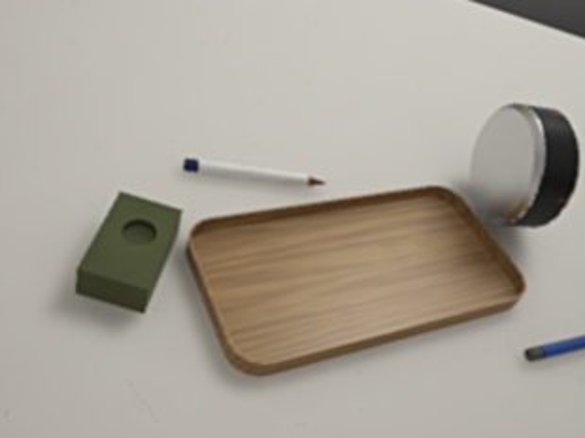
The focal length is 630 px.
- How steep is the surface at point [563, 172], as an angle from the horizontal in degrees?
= 53
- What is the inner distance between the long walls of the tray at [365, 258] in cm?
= 9.9
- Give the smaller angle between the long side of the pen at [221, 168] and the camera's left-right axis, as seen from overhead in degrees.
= 4
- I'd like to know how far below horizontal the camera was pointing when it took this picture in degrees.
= 44
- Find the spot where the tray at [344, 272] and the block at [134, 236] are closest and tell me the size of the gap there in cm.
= 0.7
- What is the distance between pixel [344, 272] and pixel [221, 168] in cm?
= 10.7
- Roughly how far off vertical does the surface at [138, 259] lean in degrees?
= 90
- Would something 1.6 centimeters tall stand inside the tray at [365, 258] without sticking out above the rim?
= no
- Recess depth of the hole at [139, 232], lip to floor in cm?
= 0.5
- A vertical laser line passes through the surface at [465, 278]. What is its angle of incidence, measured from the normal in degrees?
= 0
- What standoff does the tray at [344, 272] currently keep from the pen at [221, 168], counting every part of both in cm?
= 2.2
